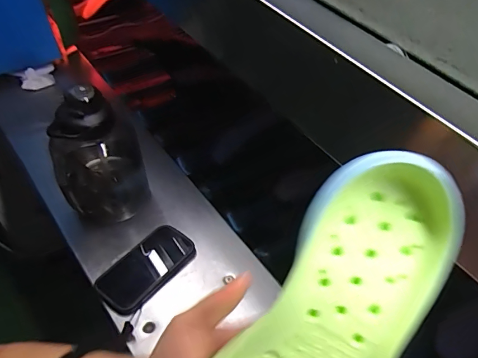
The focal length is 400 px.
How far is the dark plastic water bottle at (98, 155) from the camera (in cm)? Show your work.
Edges: (78, 85), (112, 224)
Physical span: about 23.3 cm
Apparent span = sqrt((112 - 78)^2 + (224 - 85)^2) = 143 px
Distance = focal length * physical span / apparent span = 400 * 23.3 / 143 = 65.2 cm
